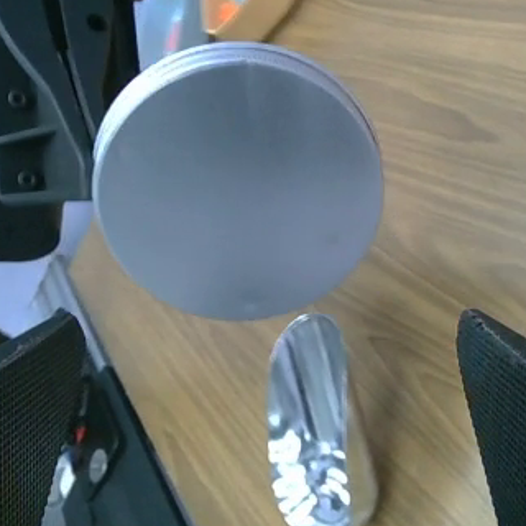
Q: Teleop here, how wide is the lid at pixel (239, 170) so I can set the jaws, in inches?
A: 3.1 in
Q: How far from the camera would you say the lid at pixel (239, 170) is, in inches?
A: 6.9 in
